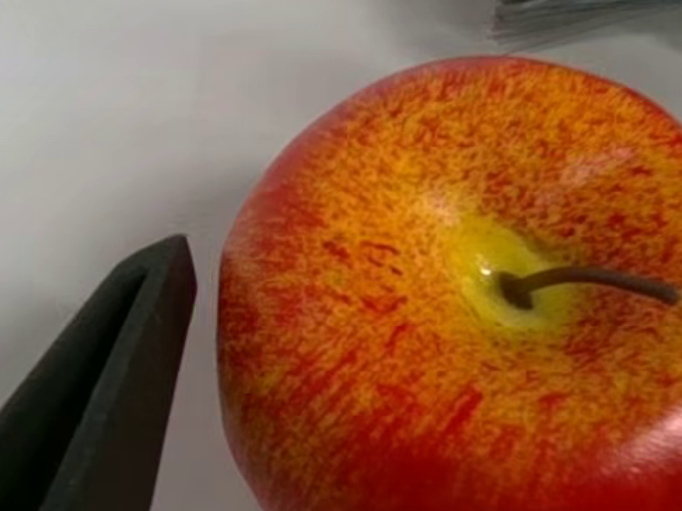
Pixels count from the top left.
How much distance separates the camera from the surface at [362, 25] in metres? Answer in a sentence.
It's roughly 0.207 metres from the lens.
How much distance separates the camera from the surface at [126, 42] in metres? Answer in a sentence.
It's roughly 0.203 metres from the lens.
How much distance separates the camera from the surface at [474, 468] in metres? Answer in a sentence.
It's roughly 0.091 metres from the lens.
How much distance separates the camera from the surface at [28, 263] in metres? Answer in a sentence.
It's roughly 0.183 metres from the lens.
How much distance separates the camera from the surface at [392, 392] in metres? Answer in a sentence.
It's roughly 0.096 metres from the lens.
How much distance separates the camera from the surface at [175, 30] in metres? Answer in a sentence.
It's roughly 0.205 metres from the lens.
